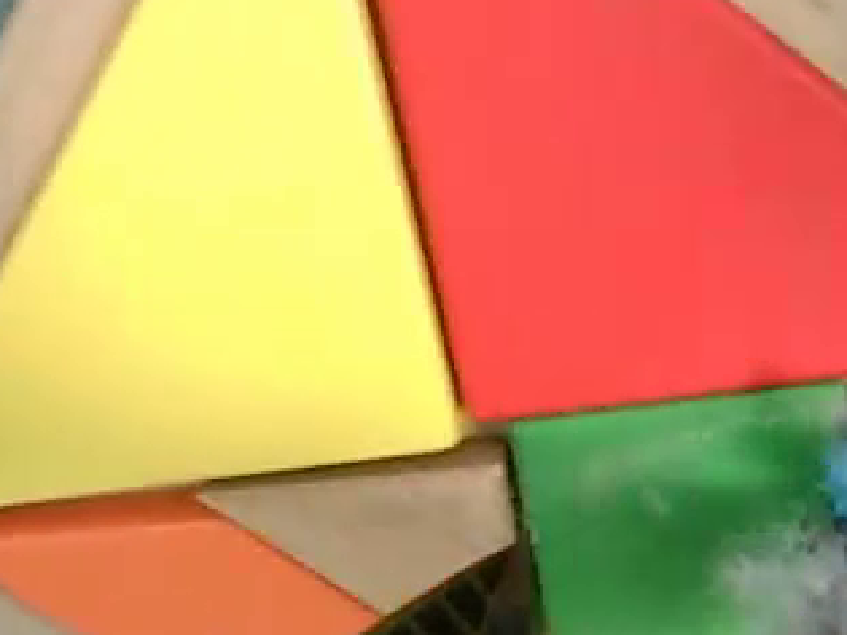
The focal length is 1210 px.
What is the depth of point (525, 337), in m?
0.12
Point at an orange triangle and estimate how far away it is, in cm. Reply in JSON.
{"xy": [146, 577], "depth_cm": 14.1}
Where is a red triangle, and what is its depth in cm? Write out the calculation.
Position in the image: (654, 133)
Edge pixels: (462, 394), (754, 24)
Apparent span = √((754 - 462)² + (394 - 24)²) = 471 px
Real span ≈ 4.6 cm
Distance from the camera = focal length · real span / apparent span = 1210 · 4.6 / 471 = 11.8 cm
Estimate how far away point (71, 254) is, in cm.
12.3
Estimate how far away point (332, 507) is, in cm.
13.5
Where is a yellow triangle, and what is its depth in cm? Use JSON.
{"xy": [227, 240], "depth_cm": 12.1}
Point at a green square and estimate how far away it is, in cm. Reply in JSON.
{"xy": [668, 512], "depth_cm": 13.1}
